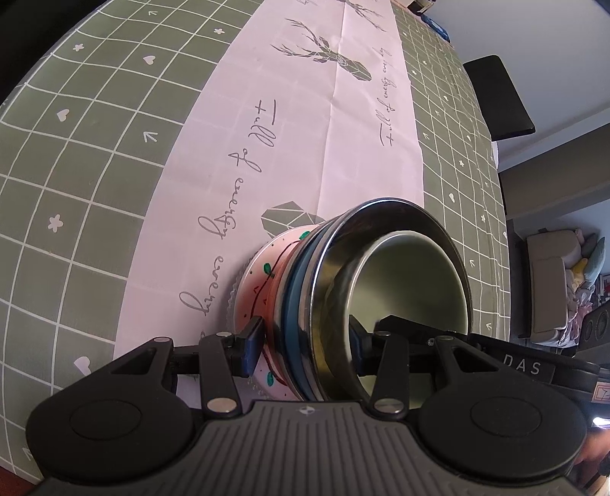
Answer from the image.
| closest between the pale pink runner at pixel column 305, row 126 and the green tablecloth at pixel column 88, row 160 | The green tablecloth. |
| spatial distance the pale pink runner at pixel column 305, row 126 to the green tablecloth at pixel column 88, row 160 | 21.9 cm. |
| nearer of the spot at column 475, row 279 and the spot at column 100, row 62 | The spot at column 100, row 62. |
| nearer item, the spot at column 521, row 356 vs the spot at column 155, row 296 | The spot at column 521, row 356. |
| distance from the spot at column 426, row 206 to the spot at column 475, row 279 | 14.7 cm. |
| farther object (the spot at column 426, row 206 | the spot at column 206, row 112) | The spot at column 426, row 206. |
| depth of the spot at column 297, row 268 | 13.3 cm. |
| distance between the spot at column 155, row 296 and the spot at column 100, row 62 | 25.3 cm. |
